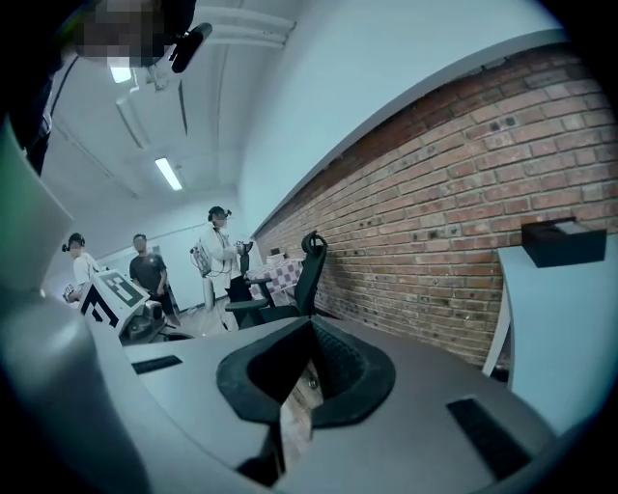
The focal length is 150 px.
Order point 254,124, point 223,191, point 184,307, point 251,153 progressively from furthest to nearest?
point 223,191 → point 184,307 → point 251,153 → point 254,124

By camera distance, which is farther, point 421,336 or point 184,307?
point 184,307

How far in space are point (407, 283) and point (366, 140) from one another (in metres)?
0.830

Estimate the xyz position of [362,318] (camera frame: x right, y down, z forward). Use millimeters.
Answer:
(434, 621, 1106)

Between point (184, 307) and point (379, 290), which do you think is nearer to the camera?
point (379, 290)

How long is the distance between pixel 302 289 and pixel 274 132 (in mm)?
1479

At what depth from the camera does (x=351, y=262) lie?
3.461ft

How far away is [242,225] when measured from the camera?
3951 millimetres

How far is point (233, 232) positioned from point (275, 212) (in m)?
2.534

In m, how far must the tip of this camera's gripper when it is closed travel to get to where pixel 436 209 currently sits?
0.718

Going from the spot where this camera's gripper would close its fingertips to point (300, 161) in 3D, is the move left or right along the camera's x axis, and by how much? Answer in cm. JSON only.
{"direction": "left", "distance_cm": 6.8}

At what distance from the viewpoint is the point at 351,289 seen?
1.134m

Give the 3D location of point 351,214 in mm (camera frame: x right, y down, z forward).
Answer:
(269, -203, 945)

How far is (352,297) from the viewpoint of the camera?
1150 millimetres

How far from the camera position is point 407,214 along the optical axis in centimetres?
63.5

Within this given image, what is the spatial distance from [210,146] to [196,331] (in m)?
3.508

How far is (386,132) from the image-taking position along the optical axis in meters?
0.572

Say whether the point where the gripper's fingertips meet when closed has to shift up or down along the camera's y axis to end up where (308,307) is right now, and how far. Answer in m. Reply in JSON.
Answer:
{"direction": "down", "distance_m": 0.347}

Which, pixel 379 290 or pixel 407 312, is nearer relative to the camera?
pixel 407 312

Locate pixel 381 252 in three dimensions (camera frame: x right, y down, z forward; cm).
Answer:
(42.5, 4.5, 81.9)

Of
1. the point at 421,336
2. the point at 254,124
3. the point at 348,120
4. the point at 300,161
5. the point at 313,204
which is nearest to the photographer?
the point at 348,120

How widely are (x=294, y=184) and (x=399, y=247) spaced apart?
3.014ft

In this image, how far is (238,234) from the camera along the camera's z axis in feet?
12.770

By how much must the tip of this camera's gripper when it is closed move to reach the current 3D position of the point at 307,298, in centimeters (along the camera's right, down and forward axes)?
(-1.3, 28.4, 77.1)

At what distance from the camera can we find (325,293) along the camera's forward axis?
149.7 cm

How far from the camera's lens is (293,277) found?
5.259 ft

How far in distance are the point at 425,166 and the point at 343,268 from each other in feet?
2.915
